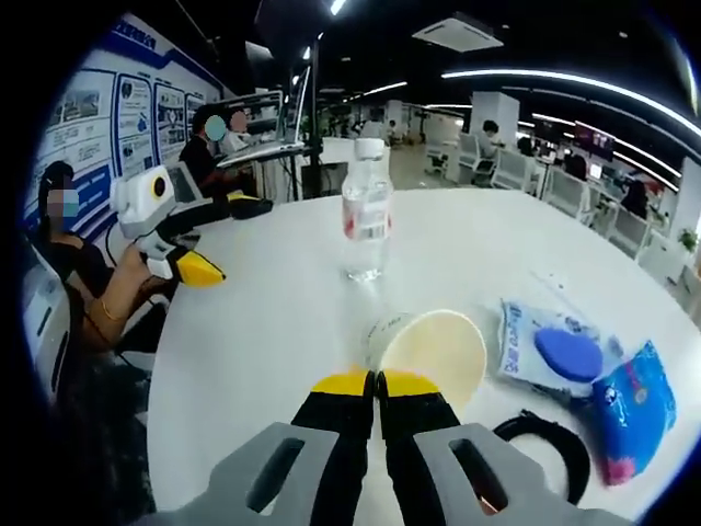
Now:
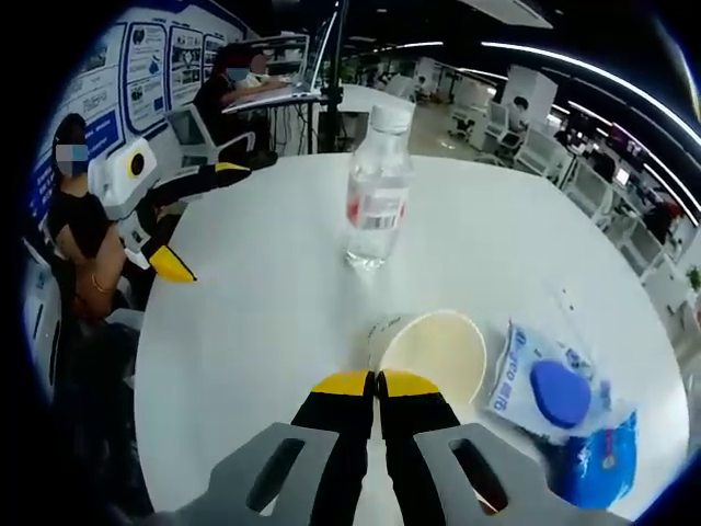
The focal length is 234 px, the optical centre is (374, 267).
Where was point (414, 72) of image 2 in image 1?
[384, 117]
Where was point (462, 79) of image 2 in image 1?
[430, 116]
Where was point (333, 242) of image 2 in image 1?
[332, 262]
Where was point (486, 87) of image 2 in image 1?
[454, 119]
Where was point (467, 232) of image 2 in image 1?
[450, 243]
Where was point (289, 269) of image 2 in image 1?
[297, 287]
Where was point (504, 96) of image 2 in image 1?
[471, 125]
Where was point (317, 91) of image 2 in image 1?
[300, 142]
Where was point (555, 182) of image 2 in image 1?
[535, 195]
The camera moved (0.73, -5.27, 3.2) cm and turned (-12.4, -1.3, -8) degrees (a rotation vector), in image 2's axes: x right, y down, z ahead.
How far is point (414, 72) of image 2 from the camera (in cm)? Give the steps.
In image 1: (384, 117)
Lens distortion: too large to triangulate
Depth: about 377.1 cm
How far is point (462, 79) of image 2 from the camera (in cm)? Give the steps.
In image 1: (430, 116)
Lens distortion: too large to triangulate
Depth: about 360.0 cm
